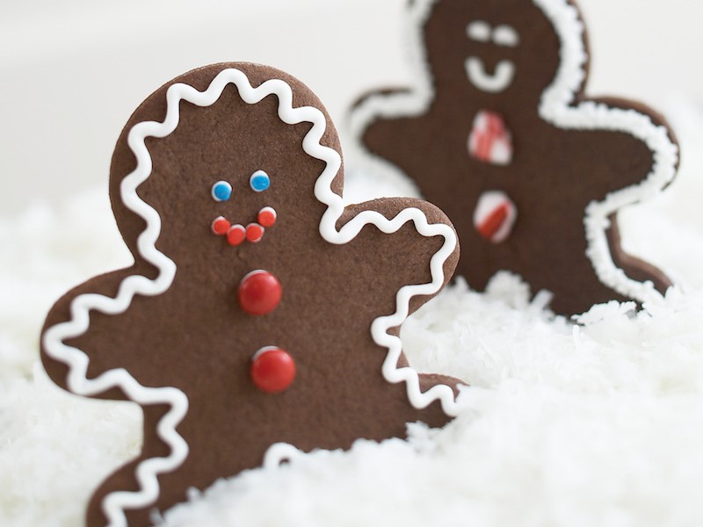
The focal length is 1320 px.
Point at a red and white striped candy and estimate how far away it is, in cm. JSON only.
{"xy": [490, 139], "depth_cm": 35.3}
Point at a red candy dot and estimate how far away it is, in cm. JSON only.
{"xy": [272, 370], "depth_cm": 27.6}
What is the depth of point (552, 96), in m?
0.336
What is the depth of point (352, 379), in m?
0.286
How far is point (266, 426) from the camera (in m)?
0.281
